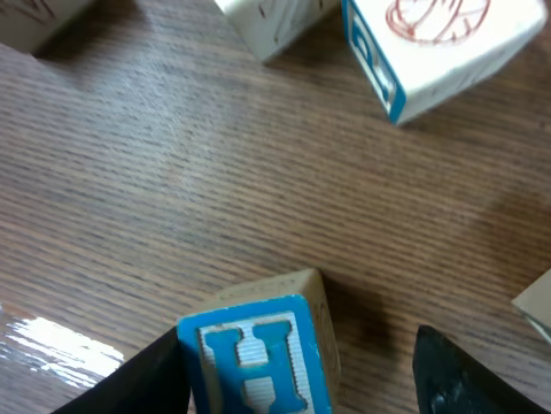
Which object has the greater depth, the spot at (7, 44) or the spot at (247, 389)?
A. the spot at (7, 44)
B. the spot at (247, 389)
Answer: A. the spot at (7, 44)
Which object has the greater depth, the spot at (522, 25) or the spot at (340, 192)?
A. the spot at (522, 25)
B. the spot at (340, 192)
Answer: B. the spot at (340, 192)
Which object has the greater depth, the spot at (520, 30) or the spot at (381, 166)?
A. the spot at (381, 166)
B. the spot at (520, 30)
Answer: A. the spot at (381, 166)
The spot at (7, 44) and the spot at (522, 25): distance?
A. 0.238 m
B. 0.079 m
C. 0.137 m
D. 0.046 m
Answer: C. 0.137 m
How far does the spot at (341, 239) lie from the point of view of this shot?
A. 0.104 m
B. 0.067 m
Answer: A. 0.104 m
